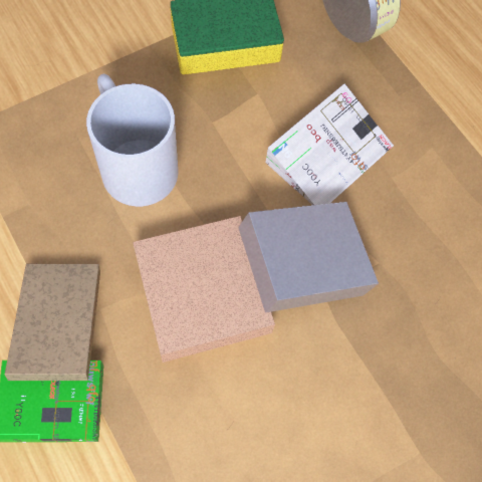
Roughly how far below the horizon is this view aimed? 67°
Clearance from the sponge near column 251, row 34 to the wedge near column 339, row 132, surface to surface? 70 millimetres
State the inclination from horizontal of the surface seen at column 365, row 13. 90°
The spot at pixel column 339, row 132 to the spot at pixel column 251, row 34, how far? 125 millimetres
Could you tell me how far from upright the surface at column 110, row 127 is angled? 0°
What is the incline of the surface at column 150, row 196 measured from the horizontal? 90°
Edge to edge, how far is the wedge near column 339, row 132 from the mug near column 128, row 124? 80 millimetres
